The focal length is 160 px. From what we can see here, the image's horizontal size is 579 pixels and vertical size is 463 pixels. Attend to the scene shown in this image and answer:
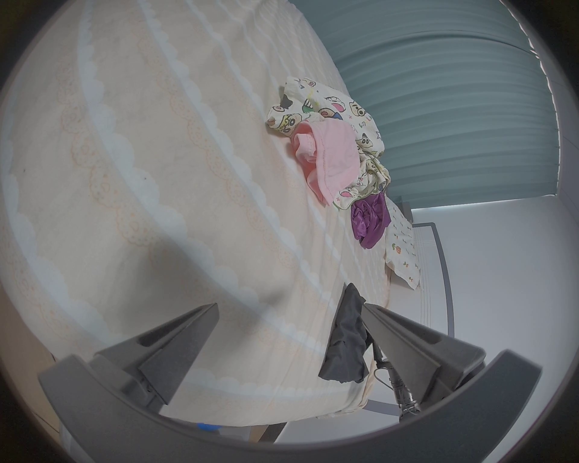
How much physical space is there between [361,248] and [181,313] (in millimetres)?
447

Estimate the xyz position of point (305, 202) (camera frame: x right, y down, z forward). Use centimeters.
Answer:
(2.3, -3.9, 21.0)

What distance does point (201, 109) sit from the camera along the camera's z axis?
0.332ft

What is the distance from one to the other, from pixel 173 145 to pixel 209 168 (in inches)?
1.26

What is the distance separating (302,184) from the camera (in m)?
0.209

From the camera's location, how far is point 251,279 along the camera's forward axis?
135 millimetres

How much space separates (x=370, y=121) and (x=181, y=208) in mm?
376

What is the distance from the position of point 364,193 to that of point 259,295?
0.957 feet

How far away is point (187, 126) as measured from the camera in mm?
94

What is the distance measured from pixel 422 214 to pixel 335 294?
168.3 centimetres

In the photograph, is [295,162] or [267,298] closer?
[267,298]

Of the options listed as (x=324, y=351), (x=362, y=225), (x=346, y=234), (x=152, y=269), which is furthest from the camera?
(x=362, y=225)

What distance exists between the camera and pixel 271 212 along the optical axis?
16.1cm

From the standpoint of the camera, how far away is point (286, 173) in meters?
0.186

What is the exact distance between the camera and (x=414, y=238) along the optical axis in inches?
44.37

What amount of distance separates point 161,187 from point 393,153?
1696mm

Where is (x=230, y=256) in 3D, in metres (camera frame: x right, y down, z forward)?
(-0.047, 0.020, 0.121)

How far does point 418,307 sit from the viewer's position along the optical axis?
0.744m

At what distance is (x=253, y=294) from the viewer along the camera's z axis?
134 mm

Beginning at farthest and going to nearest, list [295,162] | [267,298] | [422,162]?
1. [422,162]
2. [295,162]
3. [267,298]

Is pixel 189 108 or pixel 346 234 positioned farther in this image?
pixel 346 234

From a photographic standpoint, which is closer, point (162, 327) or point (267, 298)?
point (162, 327)

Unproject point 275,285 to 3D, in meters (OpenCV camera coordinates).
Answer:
(-0.014, 0.056, 0.156)
